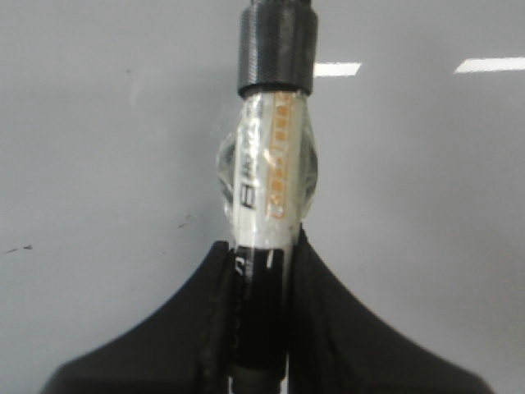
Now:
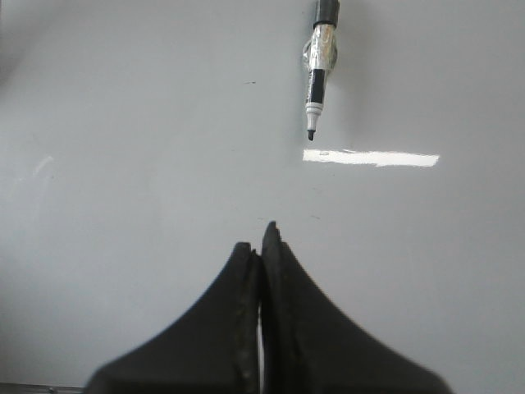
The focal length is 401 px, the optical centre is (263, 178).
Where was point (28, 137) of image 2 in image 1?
out of view
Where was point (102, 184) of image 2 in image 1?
out of view
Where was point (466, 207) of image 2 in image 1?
out of view
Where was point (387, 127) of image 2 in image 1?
hidden
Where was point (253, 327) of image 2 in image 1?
on the gripper
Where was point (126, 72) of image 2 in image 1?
out of view
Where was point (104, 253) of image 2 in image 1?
out of view
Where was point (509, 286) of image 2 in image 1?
out of view
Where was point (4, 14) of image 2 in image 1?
out of view
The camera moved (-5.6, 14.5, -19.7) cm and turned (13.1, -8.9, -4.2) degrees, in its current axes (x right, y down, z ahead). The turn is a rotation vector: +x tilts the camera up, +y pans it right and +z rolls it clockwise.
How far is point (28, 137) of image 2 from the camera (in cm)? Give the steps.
In image 1: out of view, so can't triangulate
Depth ≈ 36.3 cm
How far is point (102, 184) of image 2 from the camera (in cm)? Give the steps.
In image 1: out of view, so can't triangulate
Depth ≈ 35.5 cm
